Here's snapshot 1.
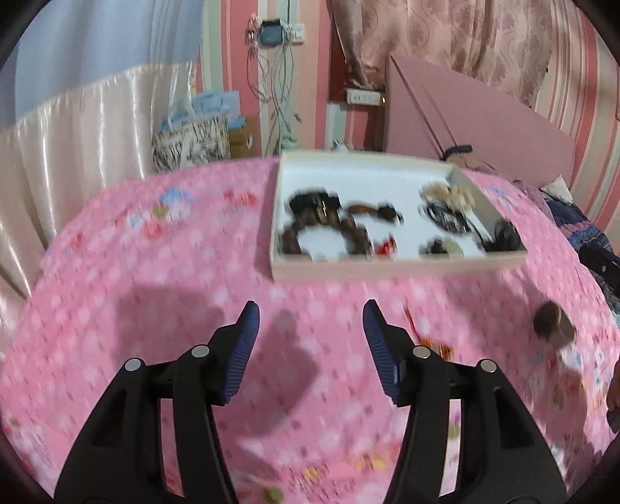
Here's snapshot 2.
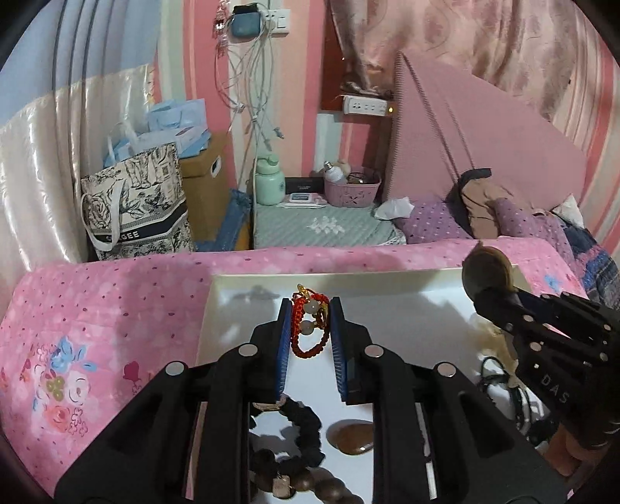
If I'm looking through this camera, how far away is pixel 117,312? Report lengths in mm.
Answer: 169
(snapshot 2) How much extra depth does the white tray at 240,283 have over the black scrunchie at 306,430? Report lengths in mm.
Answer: 66
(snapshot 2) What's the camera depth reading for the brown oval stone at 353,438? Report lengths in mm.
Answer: 119
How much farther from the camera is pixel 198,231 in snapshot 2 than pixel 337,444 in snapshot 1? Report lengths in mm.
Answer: 506
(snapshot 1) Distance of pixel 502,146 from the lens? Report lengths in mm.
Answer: 914
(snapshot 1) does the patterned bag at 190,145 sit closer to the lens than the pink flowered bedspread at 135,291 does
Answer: No.
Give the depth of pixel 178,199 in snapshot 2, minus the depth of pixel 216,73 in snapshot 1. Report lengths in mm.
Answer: -270
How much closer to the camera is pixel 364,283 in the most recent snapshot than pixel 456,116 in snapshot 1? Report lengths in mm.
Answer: 634
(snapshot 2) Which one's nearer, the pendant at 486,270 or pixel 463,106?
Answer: pendant at 486,270
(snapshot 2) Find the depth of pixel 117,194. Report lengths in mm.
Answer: 335
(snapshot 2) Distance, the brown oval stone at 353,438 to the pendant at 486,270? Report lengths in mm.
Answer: 145
